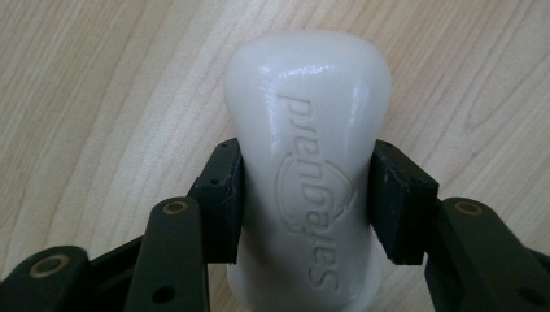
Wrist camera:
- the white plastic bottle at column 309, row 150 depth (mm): 68
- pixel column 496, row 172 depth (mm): 105
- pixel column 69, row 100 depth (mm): 104
